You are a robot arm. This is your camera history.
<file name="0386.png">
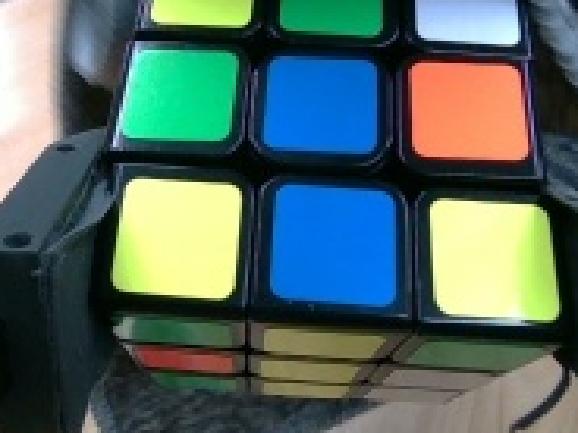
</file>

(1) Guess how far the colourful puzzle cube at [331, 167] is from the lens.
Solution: The depth of the colourful puzzle cube at [331, 167] is 8.9 cm.
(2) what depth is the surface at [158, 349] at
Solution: Looking through the camera, the surface at [158, 349] is about 9.4 cm away.
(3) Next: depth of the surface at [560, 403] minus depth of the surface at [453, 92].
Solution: Relative to the surface at [453, 92], the surface at [560, 403] is further back by 14.9 cm.
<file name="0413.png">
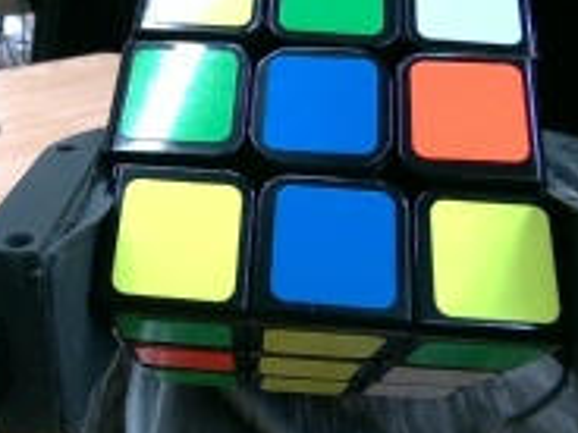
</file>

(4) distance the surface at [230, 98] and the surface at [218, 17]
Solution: Measured in 3D, the distance from the surface at [230, 98] to the surface at [218, 17] is 1.3 cm.
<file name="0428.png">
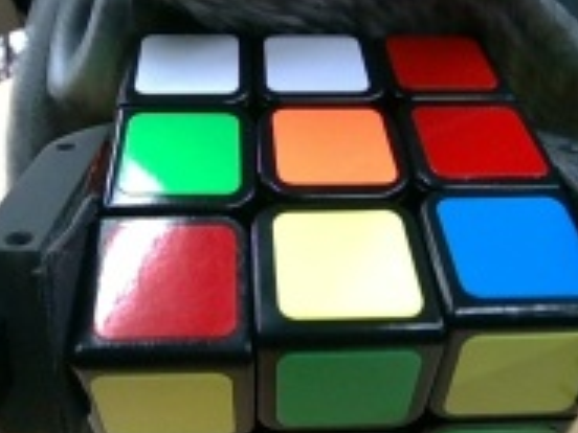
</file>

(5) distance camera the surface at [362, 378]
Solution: The camera sees the surface at [362, 378] at a depth of 7.7 cm.
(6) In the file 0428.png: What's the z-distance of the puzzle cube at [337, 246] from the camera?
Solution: The distance from the camera to the puzzle cube at [337, 246] is 8.0 cm.
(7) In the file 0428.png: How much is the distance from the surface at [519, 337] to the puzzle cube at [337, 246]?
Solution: The surface at [519, 337] and the puzzle cube at [337, 246] are 2.2 cm apart.
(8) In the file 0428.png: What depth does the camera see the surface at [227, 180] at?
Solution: The depth of the surface at [227, 180] is 8.5 cm.
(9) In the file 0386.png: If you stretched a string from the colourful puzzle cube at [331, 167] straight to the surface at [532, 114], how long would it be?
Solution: The segment joining the colourful puzzle cube at [331, 167] and the surface at [532, 114] has a length of 2.7 cm.
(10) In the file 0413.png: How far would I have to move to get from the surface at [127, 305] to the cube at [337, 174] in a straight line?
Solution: The Euclidean distance from the surface at [127, 305] to the cube at [337, 174] measures 3.2 cm.
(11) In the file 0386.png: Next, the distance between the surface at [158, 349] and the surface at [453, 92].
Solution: As the crow flies, the surface at [158, 349] to the surface at [453, 92] is 5.3 cm.
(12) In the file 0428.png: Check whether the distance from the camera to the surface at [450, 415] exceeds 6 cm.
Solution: Yes
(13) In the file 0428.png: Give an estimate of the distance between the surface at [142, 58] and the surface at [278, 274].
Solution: A straight line from the surface at [142, 58] to the surface at [278, 274] would be 4.5 cm long.
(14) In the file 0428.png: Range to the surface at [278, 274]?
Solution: The z-distance from the camera to the surface at [278, 274] is 7.6 cm.
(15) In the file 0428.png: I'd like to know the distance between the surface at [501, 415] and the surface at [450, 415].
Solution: The surface at [450, 415] lies at a distance from the surface at [501, 415] of about 0.6 cm.
